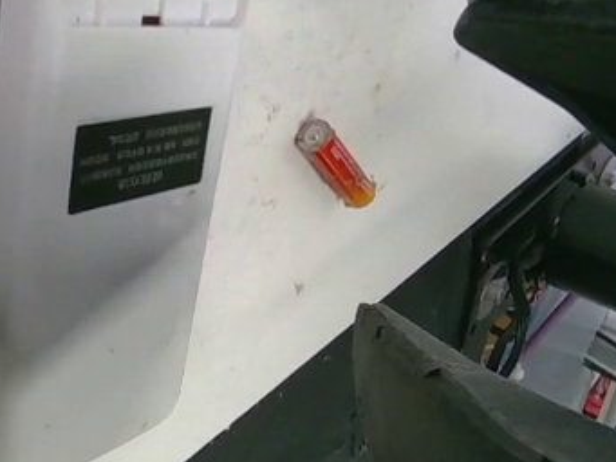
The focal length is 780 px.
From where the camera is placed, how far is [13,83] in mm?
127

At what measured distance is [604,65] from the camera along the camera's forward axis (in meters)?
0.15

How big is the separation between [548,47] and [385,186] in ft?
0.44

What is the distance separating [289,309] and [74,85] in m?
0.15

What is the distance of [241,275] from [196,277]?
0.05 metres

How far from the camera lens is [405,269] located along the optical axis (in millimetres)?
334

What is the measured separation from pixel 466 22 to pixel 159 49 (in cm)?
6.5

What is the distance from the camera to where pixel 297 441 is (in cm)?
30.7

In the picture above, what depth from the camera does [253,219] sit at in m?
0.22

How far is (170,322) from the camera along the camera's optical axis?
177 millimetres

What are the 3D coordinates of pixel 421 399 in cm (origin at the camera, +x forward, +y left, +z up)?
(11.0, -1.5, -2.3)

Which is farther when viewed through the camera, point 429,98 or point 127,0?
point 429,98

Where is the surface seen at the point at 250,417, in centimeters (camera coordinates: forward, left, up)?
(26.8, 2.0, -6.4)

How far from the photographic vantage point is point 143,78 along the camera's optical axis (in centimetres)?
14.2

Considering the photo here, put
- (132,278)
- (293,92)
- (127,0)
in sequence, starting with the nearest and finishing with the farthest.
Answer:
1. (127,0)
2. (132,278)
3. (293,92)

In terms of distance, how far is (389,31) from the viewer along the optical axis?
24.9 cm

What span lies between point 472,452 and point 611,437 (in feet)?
0.05

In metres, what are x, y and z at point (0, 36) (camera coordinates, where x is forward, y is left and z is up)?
(0.128, 0.053, 0.033)

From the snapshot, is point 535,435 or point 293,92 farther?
point 293,92

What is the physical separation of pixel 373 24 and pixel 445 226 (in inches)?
5.26

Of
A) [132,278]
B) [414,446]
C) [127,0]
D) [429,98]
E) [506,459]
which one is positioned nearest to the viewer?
[506,459]

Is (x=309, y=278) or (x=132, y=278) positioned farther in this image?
(x=309, y=278)

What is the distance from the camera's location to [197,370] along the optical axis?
22.9 cm
